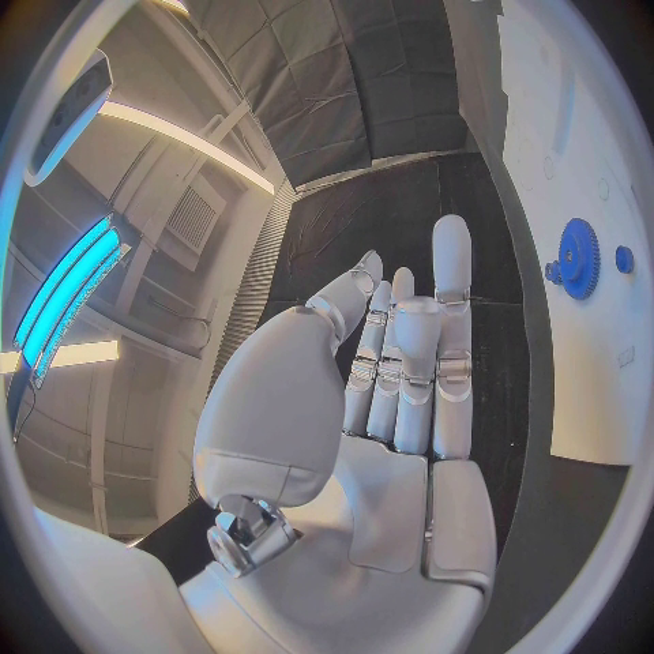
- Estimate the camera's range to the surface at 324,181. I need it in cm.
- 130 cm from the camera.
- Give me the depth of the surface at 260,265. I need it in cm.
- I'd estimate 131 cm.
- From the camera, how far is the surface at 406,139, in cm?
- Close to 88 cm.
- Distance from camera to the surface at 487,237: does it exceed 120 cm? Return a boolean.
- false
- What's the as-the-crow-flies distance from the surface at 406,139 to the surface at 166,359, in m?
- I'd say 2.32 m.
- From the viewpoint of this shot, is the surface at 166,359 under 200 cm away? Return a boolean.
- true
